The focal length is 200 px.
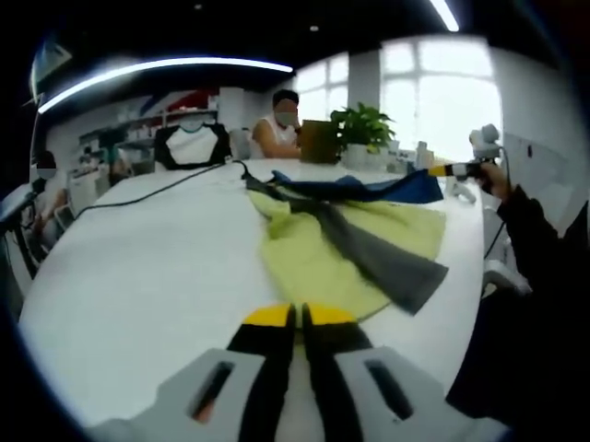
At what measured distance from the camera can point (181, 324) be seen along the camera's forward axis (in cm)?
10.4

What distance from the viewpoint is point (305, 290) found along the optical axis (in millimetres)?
143

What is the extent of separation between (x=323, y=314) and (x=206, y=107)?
543.4 cm

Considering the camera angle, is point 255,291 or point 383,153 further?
point 383,153

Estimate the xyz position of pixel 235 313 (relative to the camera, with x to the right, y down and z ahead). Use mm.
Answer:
(-48, 71, 124)

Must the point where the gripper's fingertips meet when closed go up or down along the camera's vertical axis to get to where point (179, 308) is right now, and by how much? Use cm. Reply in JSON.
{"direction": "down", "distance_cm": 2.1}

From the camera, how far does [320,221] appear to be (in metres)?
0.259

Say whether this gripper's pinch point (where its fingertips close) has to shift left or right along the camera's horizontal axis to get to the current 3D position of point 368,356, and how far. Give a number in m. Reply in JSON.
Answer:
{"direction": "right", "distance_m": 0.030}

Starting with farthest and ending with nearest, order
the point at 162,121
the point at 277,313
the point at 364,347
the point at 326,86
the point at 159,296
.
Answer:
the point at 162,121
the point at 326,86
the point at 159,296
the point at 277,313
the point at 364,347

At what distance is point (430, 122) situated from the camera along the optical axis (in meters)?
1.757

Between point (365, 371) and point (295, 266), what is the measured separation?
13.1cm

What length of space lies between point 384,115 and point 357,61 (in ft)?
8.209

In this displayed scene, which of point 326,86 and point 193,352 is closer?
point 193,352

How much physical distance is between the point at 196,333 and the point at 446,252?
294mm

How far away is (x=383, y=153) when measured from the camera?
96.6 cm

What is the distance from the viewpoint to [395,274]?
0.158 metres

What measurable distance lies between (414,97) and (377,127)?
1872mm

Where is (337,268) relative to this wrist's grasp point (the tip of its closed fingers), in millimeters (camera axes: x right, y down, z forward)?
(38, -3, 49)

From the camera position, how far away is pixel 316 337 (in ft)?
0.252

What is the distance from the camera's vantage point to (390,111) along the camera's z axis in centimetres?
218.1

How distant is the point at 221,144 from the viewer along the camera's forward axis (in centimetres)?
104.4

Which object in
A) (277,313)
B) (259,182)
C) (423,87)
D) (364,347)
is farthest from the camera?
(423,87)

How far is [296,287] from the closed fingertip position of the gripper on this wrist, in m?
0.027

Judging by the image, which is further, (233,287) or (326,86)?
(326,86)

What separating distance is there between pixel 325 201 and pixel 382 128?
749mm

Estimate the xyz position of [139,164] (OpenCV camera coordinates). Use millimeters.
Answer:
(-3895, -1304, 3314)

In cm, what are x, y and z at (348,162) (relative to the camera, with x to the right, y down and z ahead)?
(25.6, -30.0, 98.6)
